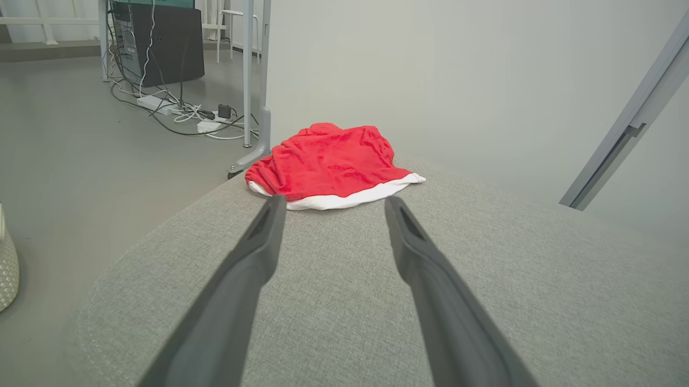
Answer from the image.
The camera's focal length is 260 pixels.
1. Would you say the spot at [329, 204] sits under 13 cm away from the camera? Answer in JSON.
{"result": false}
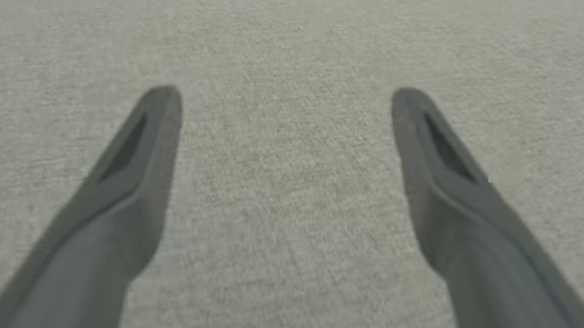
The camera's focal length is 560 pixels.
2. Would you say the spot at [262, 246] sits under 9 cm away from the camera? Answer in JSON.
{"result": false}
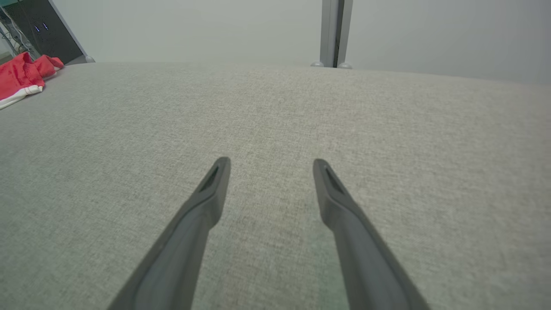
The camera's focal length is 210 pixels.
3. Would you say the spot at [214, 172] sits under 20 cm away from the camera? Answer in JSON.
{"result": true}
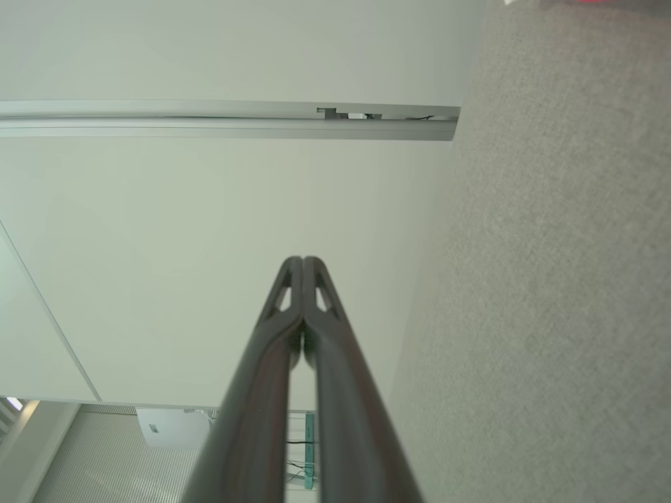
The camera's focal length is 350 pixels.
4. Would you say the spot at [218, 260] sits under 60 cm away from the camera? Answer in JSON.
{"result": false}
